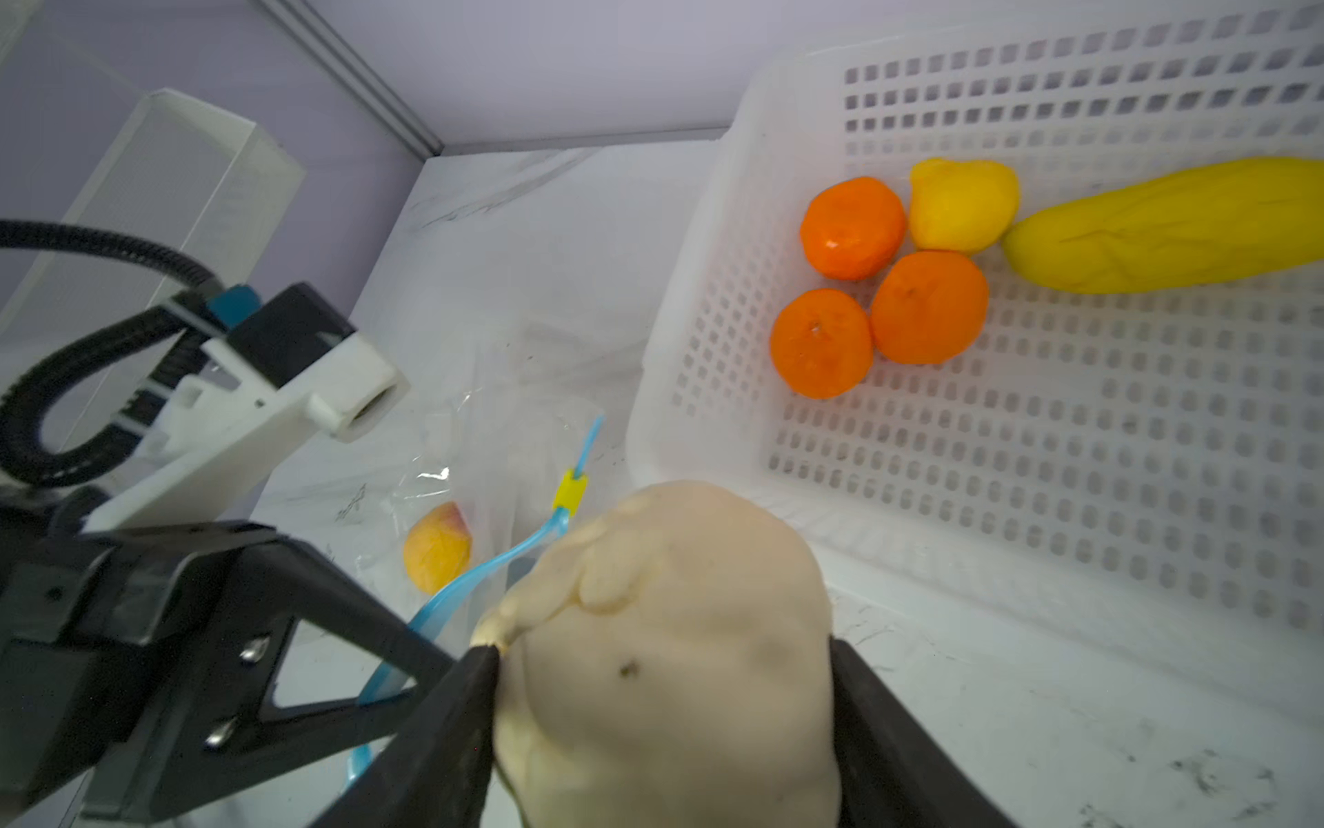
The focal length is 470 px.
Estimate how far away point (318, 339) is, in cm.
15.9
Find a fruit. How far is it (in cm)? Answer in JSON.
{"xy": [852, 228], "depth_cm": 27.5}
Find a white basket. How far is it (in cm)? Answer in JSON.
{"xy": [1087, 475], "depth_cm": 23.0}
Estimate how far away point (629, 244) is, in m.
0.424
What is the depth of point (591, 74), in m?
0.449
